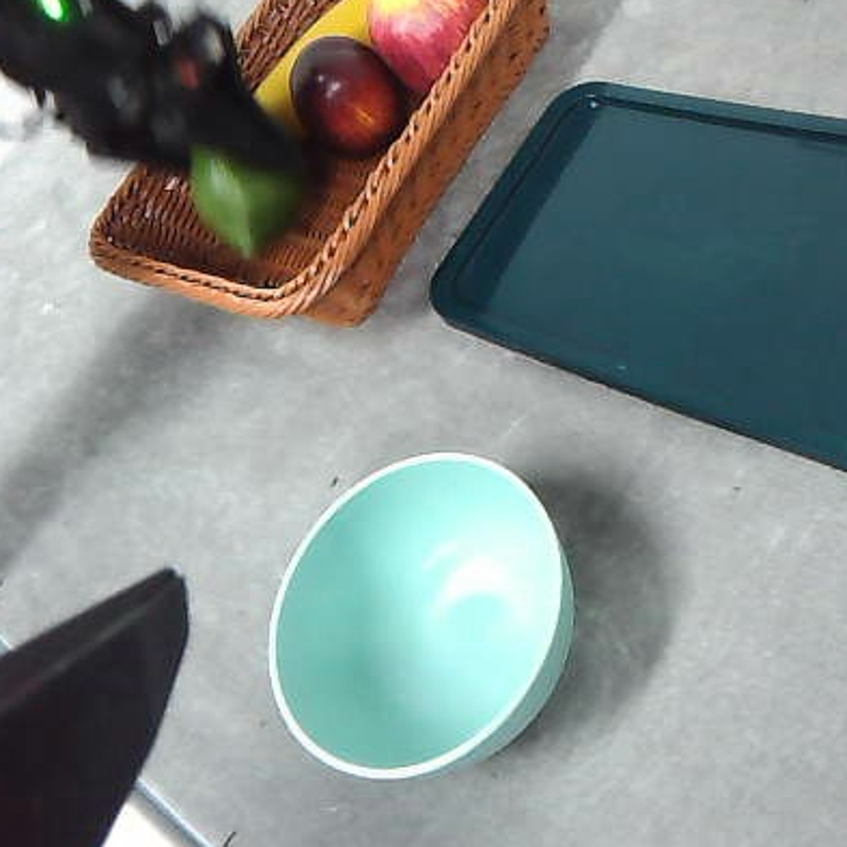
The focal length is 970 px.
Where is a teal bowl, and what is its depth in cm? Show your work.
Pixel: (417, 611)
Edge pixels: (272, 616), (574, 616)
Size in pixels = 574 - 272 = 302 px
True size ≈ 11.8 cm
Distance from the camera = focal length · true size / size in pixels = 970 · 11.8 / 302 = 37.9 cm
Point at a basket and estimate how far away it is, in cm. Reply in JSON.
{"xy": [384, 171], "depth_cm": 48.0}
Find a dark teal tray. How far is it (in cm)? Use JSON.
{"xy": [751, 270], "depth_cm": 43.6}
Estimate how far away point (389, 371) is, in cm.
49.4
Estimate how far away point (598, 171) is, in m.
0.506
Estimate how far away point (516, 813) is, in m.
0.357
